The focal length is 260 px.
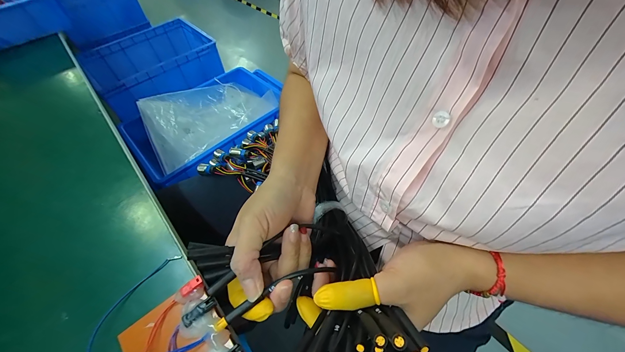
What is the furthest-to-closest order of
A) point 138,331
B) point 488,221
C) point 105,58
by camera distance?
point 105,58 > point 138,331 > point 488,221

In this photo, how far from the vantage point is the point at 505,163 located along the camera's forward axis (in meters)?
0.17

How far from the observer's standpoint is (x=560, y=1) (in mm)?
134

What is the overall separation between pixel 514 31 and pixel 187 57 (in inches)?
46.97

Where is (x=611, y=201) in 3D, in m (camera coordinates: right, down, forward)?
(0.163, 0.014, 0.144)

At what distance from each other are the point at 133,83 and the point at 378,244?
3.655 feet

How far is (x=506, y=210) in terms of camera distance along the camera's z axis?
0.571 feet

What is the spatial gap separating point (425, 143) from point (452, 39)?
2.83 inches

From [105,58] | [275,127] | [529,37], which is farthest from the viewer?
[105,58]

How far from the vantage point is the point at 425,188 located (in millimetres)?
206

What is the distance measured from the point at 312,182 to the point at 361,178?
0.07m

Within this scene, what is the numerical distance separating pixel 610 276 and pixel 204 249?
33.4 cm

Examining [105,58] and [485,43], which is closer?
[485,43]

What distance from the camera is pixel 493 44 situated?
159 millimetres

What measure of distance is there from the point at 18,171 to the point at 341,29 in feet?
3.11

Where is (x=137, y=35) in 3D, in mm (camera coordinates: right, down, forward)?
(-789, -632, 1185)

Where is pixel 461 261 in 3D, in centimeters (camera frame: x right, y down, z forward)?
(12.3, 7.0, 21.6)

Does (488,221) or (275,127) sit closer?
(488,221)

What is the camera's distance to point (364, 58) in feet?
0.69

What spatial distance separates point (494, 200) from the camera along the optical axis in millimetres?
176

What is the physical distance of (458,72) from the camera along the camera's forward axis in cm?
18.3

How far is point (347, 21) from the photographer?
21.0cm

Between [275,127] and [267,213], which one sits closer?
[267,213]
